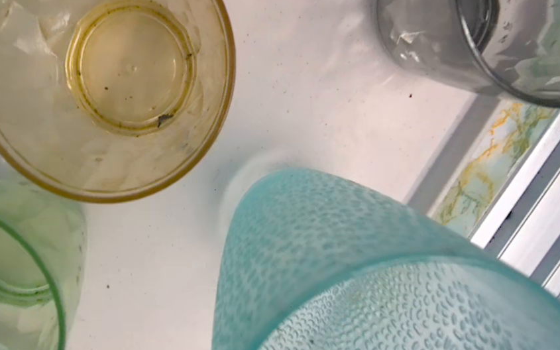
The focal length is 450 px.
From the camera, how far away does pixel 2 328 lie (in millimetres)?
191

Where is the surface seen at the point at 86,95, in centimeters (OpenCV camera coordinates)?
(-8.5, -3.3, 18.3)

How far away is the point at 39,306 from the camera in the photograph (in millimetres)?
197

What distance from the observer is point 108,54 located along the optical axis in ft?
0.595

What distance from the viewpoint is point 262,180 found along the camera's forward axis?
204 millimetres

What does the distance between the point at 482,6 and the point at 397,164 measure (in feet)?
0.248

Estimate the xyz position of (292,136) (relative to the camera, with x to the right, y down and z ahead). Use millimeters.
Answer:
(5, -17, 210)

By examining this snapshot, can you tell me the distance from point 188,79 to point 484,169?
0.151 meters

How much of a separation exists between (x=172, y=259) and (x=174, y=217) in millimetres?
19

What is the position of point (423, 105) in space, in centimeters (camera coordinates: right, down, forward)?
(6.5, -3.1, 22.2)

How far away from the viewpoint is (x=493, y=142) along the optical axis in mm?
236

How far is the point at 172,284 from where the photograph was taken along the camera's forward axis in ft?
0.694

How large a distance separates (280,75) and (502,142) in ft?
0.378

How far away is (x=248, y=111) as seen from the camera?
0.668ft

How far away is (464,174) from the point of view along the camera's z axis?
0.236m

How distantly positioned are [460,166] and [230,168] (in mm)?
105

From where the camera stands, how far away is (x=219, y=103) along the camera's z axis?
126mm
